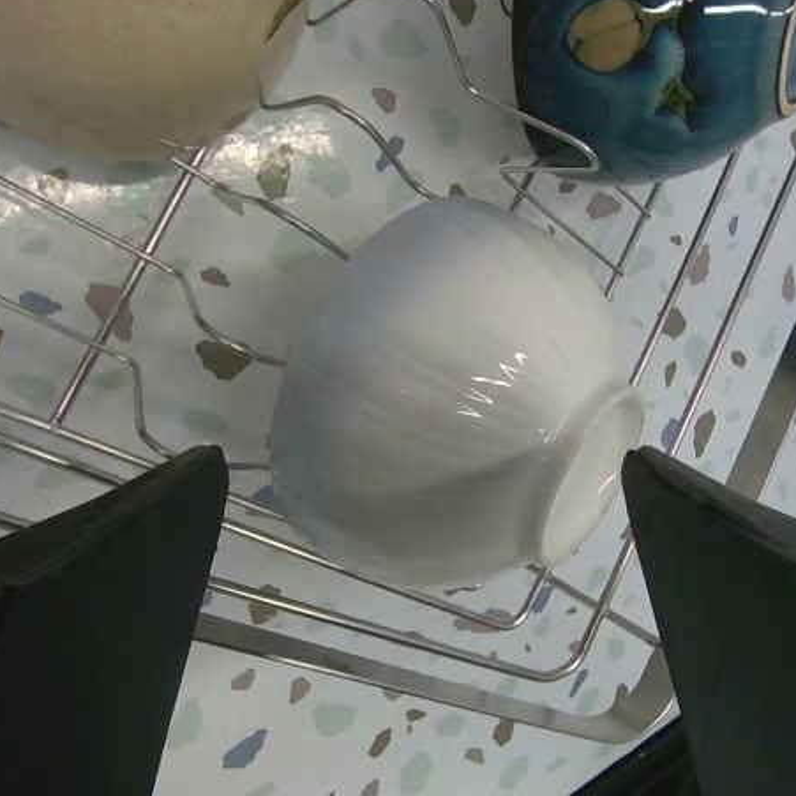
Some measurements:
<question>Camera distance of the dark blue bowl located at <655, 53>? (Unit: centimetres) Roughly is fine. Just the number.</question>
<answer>19</answer>
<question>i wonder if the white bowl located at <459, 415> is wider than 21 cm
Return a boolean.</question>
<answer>false</answer>
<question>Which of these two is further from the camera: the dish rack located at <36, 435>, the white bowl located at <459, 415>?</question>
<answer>dish rack</answer>
